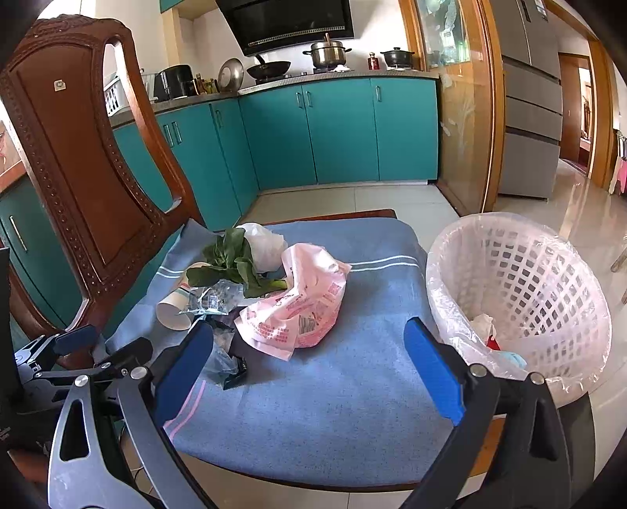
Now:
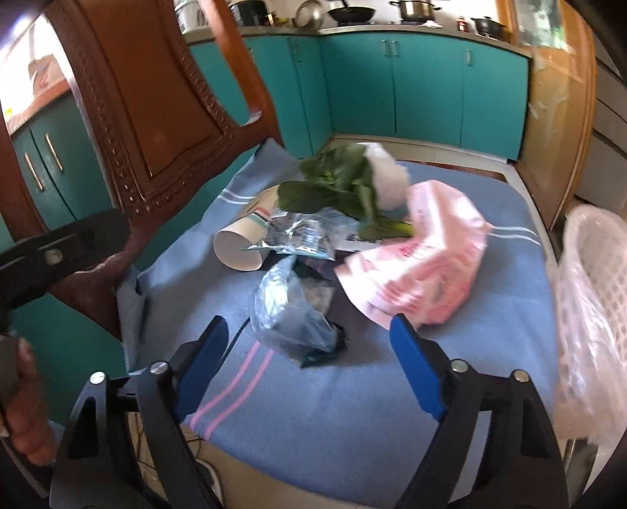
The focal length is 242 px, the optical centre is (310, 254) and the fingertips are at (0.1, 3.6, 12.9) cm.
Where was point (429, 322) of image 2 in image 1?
[302, 346]
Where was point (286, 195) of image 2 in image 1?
[193, 276]
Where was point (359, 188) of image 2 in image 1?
[238, 264]
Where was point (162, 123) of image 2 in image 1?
[107, 222]
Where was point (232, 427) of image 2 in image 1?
[186, 433]
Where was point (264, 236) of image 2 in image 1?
[187, 304]
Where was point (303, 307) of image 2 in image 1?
[213, 348]
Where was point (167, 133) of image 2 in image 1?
[111, 229]
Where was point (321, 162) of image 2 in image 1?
[216, 247]
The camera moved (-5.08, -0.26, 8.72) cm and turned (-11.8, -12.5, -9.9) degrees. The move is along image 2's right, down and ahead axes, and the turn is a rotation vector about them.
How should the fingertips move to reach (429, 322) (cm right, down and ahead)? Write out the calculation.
Same point in image 1: (302, 346)
Lens distortion: too large to triangulate
Depth ≈ 14.9 cm
Right of the camera ≈ 8.3 cm
Down from the camera ≈ 4.7 cm
Offset = (right, down, depth) - fingertips = (8.3, 4.7, 14.9) - (0.1, 3.6, 12.9) = (8.2, 1.1, 2.0) cm
Is that point where the fingertips would close? no
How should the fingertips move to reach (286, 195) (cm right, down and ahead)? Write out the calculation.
Same point in image 1: (193, 276)
Lens distortion: too large to triangulate
Depth ≈ 15.8 cm
Right of the camera = (x - centre x) · depth / focal length = (286 - 310) · 15.8 / 242 = -1.6 cm
Down from the camera = (y - centre y) · depth / focal length = (195 - 254) · 15.8 / 242 = -3.9 cm
Offset = (right, down, depth) - fingertips = (-1.6, -3.9, 15.8) - (0.1, 3.6, 12.9) = (-1.7, -7.5, 2.9) cm
Is that point where the fingertips would close? no
